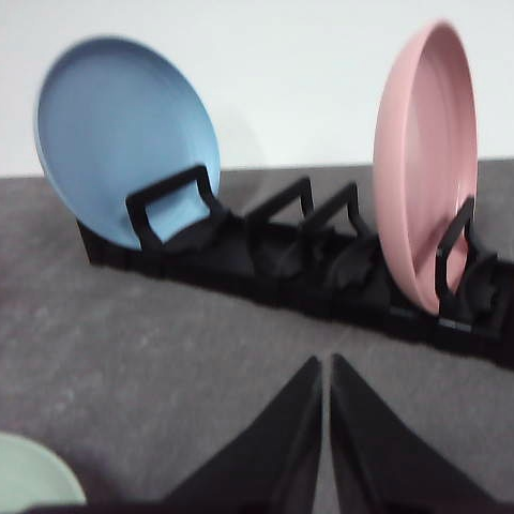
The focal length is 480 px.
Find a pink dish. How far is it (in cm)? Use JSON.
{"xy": [425, 138], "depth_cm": 36.8}
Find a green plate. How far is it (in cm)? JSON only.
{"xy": [20, 475], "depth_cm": 24.7}
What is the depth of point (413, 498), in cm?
6.8
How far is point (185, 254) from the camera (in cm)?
46.7
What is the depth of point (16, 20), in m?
0.649
